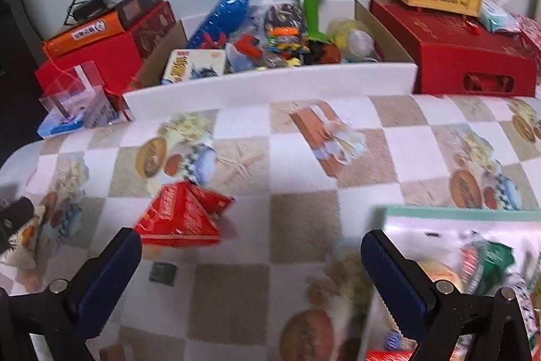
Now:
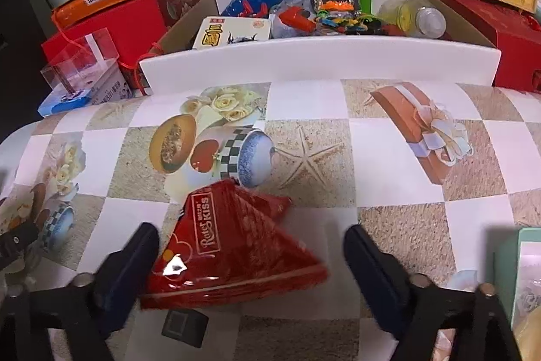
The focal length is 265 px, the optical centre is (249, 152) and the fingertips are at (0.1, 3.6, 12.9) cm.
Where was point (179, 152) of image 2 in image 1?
[156, 164]
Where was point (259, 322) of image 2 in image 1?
[207, 266]
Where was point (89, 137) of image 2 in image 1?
[90, 155]
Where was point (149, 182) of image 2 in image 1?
[136, 185]
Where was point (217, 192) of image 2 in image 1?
[175, 186]
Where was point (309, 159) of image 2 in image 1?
[240, 164]
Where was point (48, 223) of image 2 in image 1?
[62, 219]
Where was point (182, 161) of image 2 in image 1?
[158, 169]
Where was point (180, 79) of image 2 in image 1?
[154, 108]
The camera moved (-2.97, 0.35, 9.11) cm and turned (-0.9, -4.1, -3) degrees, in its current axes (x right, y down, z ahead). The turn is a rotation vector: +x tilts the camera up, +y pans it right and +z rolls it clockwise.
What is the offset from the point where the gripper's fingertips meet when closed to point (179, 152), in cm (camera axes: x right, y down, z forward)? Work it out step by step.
Match in image 1: (156, 164)
Lens distortion: small
With the camera's turn undone = (156, 164) rotated by (0.9, 4.1, 3) degrees = (176, 155)
Shift in x = 176 - 179 = -3 px, too small to triangulate
Depth by eye: about 19.5 cm
Right of the camera = (x - centre x) * depth / focal length = (179 - 249) * 19.5 / 265 = -5.2 cm
Down from the camera = (y - centre y) * depth / focal length = (152 - 152) * 19.5 / 265 = 0.0 cm
Offset = (right, down, depth) - fingertips = (-5.2, 0.0, 19.5) - (0.1, 3.6, 12.9) = (-5.3, -3.6, 6.6) cm
Would the fingertips close on that exact spot? no
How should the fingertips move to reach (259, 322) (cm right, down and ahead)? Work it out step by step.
Match in image 1: (207, 266)
Lens distortion: too large to triangulate
Depth by eye: about 11.5 cm
Right of the camera: about 0.5 cm
Down from the camera: about 8.6 cm
Offset = (right, down, depth) - fingertips = (0.5, 8.6, 11.5) - (0.1, 3.6, 12.9) = (0.4, 5.0, -1.4) cm
Would the fingertips close on that exact spot? no
